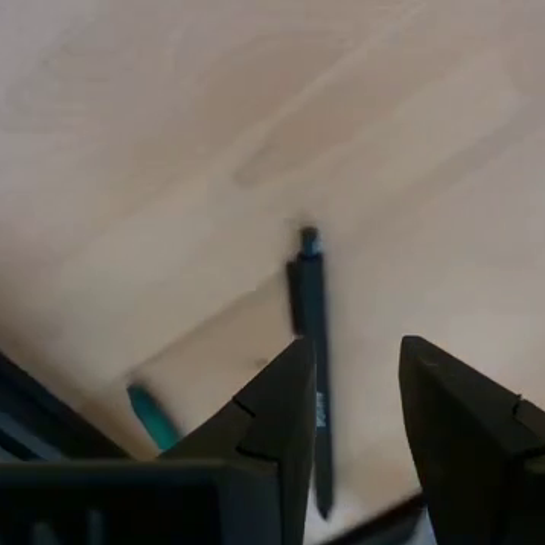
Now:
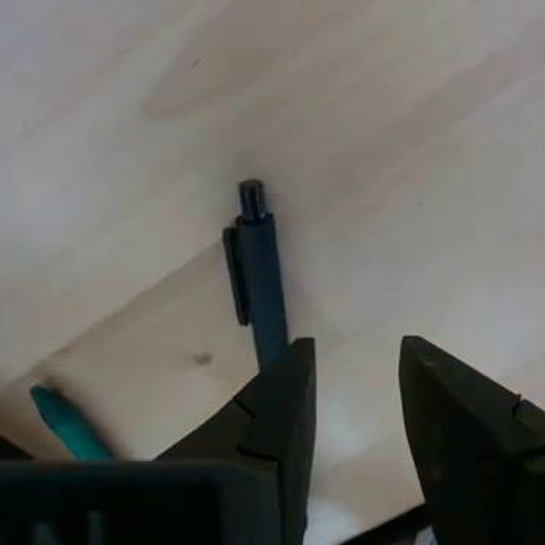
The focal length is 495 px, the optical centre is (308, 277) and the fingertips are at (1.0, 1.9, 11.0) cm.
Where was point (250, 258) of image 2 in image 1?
[305, 284]
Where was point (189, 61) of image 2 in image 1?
[271, 146]
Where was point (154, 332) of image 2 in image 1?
[225, 342]
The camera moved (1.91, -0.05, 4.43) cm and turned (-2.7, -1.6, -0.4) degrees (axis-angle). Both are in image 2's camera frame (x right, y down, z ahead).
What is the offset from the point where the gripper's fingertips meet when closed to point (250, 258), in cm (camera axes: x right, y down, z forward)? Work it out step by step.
Same point in image 1: (305, 284)
Lens distortion: small
Without the rotation = (305, 284) rotated by (2.7, 1.6, 0.4) degrees = (319, 261)
Shift in x = 319 - 250 = 69 px
Pixels from centre = 319 - 308 = 11 px
Depth = (focal length * move right - pixels from centre * move ahead) / shift = (495 * 1.91 - 11 * 4.43) / 69 = (945.45 - 48.73) / 69 = 896.72 / 69 = 13.0 cm
Right of the camera = (x - centre x) * depth / focal length = (250 - 308) * 13.0 / 495 = -1.5 cm
Down from the camera = (y - centre y) * depth / focal length = (258 - 277) * 13.0 / 495 = -0.5 cm
From the fingertips = (right, down, depth) - fingertips = (-1.5, -0.5, 13.0) - (1.0, 1.9, 11.0) = (-2.5, -2.4, 2.0) cm
Between the fingers? no
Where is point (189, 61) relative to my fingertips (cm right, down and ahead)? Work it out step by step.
Same point in image 1: (271, 146)
Lens distortion: small
Without the rotation = (271, 146) rotated by (2.7, 1.6, 0.4) degrees = (285, 121)
Shift in x = 285 - 189 = 96 px
Pixels from centre = 285 - 308 = -23 px
Depth = (focal length * move right - pixels from centre * move ahead) / shift = (495 * 1.91 - (-23) * 4.43) / 96 = (945.45 - (-101.89)) / 96 = 1047.34 / 96 = 10.9 cm
Right of the camera = (x - centre x) * depth / focal length = (189 - 308) * 10.9 / 495 = -2.6 cm
Down from the camera = (y - centre y) * depth / focal length = (61 - 277) * 10.9 / 495 = -4.8 cm
From the fingertips = (right, down, depth) - fingertips = (-2.6, -4.8, 10.9) - (1.0, 1.9, 11.0) = (-3.6, -6.7, -0.1) cm
Between the fingers? no
